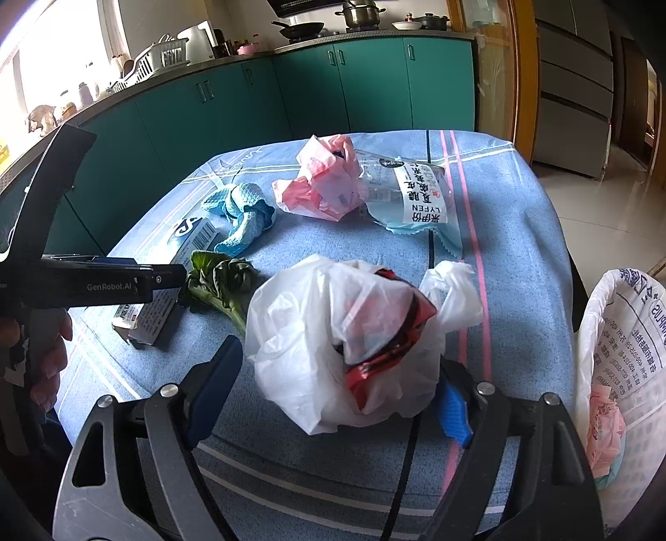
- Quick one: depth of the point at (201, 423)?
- About 6.5cm.
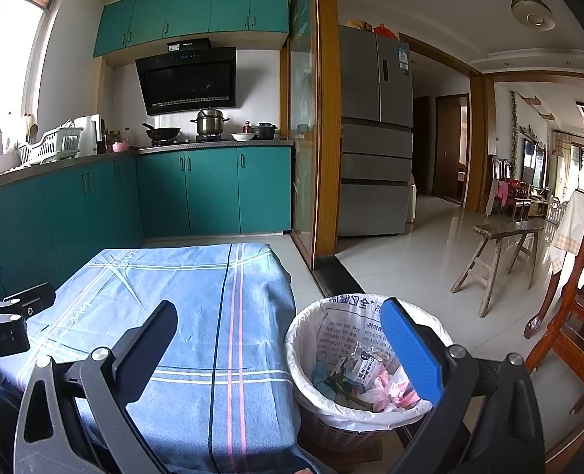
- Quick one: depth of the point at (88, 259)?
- About 96.3cm.
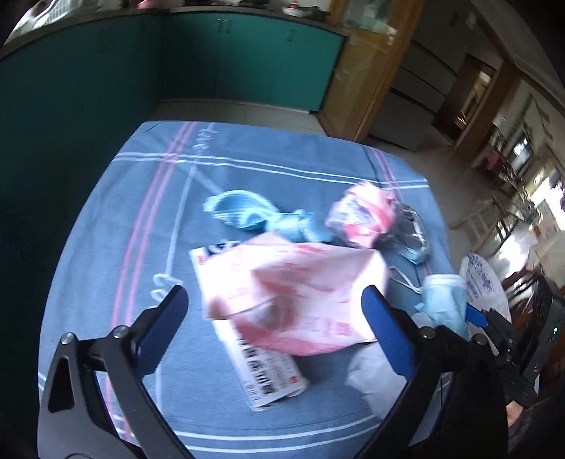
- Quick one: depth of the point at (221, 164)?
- About 28.0cm.
